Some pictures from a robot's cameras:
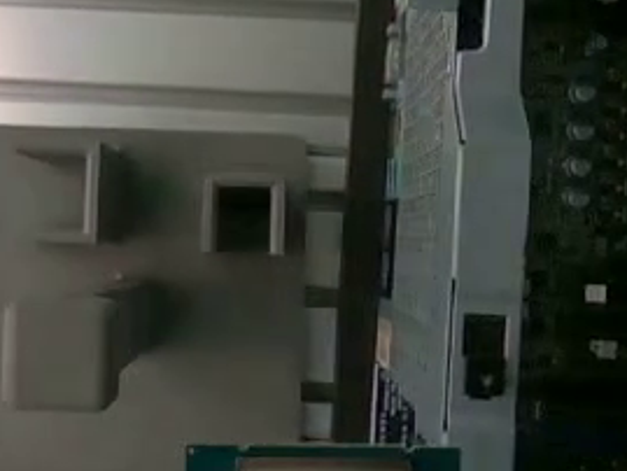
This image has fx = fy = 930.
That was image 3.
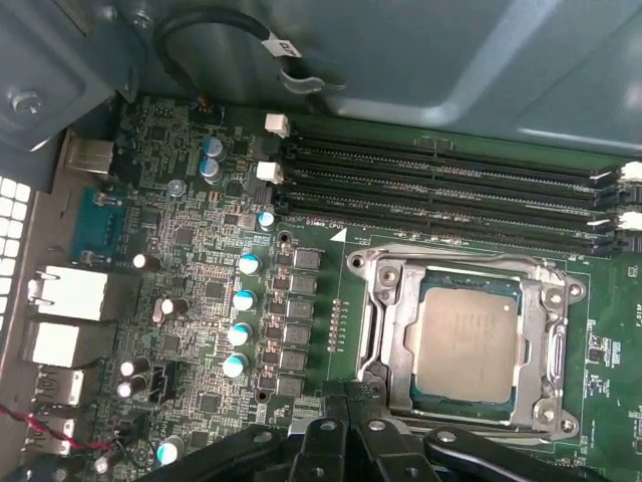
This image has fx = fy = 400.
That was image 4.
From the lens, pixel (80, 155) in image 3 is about 343 millimeters away.
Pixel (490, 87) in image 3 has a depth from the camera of 231 millimeters.
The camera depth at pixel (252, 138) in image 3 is 379 millimeters.
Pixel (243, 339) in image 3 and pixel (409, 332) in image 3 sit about 112 millimeters from each other.
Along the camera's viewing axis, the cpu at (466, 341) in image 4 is 160 millimeters out.
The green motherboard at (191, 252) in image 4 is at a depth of 172 millimeters.
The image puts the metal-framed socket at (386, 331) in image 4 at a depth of 163 millimeters.
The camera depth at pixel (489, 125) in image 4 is 171 millimeters.
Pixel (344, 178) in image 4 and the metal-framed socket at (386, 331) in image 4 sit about 68 millimeters from each other.
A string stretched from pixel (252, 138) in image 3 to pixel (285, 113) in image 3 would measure 18 millimeters.
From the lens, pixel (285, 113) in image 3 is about 384 millimeters away.
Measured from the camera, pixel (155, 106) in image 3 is 382 millimeters away.
